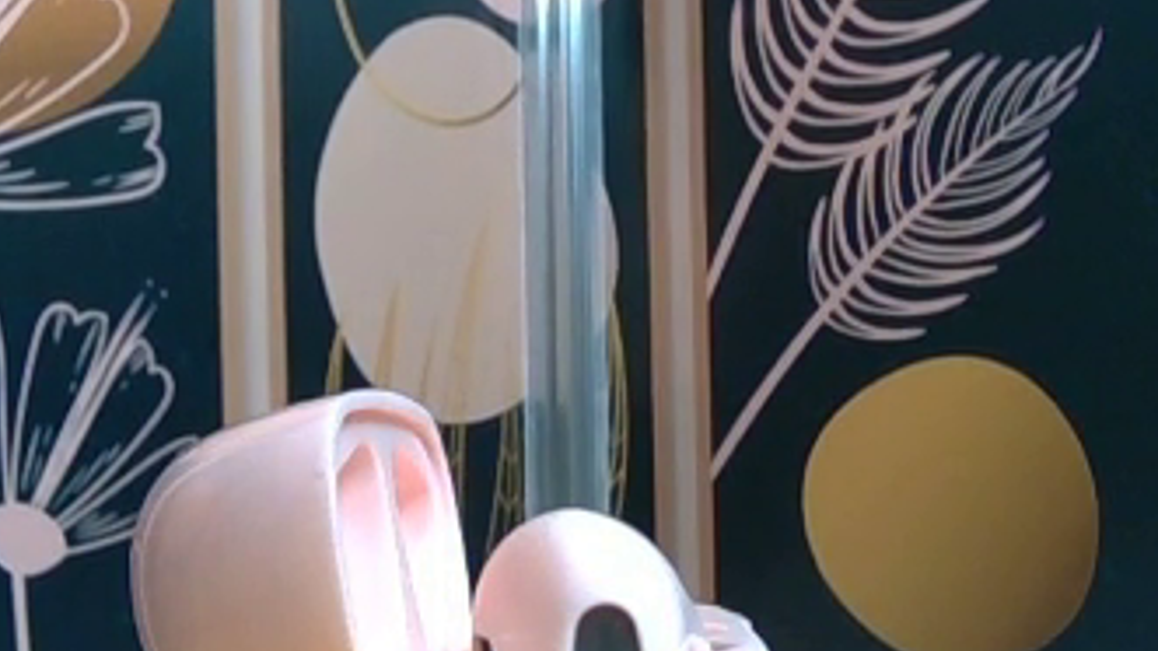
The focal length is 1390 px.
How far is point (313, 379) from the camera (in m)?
0.758
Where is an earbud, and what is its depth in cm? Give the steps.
Pixel: (582, 607)
Endpoints: (477, 602), (687, 602)
Apparent span = 687 - 477 = 210 px
Real span ≈ 1.1 cm
Depth = focal length · real span / apparent span = 1390 · 1.1 / 210 = 7.3 cm
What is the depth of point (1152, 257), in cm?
72.8
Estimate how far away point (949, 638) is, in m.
0.797
